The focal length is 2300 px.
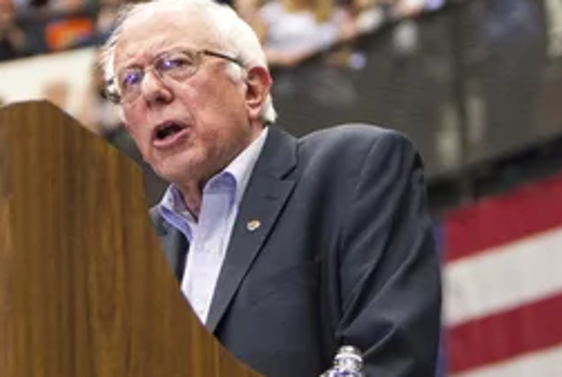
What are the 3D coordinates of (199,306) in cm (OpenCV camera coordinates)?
(-13, 18, 356)

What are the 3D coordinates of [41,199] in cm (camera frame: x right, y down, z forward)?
(-27, 1, 261)

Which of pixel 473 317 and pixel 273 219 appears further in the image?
pixel 473 317

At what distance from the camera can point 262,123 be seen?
3819 mm

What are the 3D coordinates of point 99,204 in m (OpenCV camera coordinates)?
(-0.21, 0.02, 2.69)

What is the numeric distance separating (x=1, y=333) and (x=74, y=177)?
0.78 feet

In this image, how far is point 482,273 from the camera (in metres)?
9.30

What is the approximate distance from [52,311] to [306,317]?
0.94 meters

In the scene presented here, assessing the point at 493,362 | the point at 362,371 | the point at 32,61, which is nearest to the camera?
the point at 362,371

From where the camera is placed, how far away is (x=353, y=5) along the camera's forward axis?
11.1m

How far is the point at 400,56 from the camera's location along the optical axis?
31.8 feet

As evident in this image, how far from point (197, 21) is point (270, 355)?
592 mm

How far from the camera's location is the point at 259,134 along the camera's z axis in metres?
3.76

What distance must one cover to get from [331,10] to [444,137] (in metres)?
1.71

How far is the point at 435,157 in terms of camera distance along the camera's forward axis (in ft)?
31.7

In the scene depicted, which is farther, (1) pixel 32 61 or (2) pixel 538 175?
(1) pixel 32 61

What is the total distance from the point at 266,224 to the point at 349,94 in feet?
20.4

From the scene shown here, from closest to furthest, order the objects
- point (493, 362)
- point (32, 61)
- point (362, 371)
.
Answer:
point (362, 371) → point (493, 362) → point (32, 61)

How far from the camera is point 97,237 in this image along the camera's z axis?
267 centimetres

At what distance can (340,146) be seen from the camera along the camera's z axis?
12.0 ft

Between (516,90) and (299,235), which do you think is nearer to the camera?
(299,235)

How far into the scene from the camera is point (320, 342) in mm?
3480

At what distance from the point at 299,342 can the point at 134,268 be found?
782mm
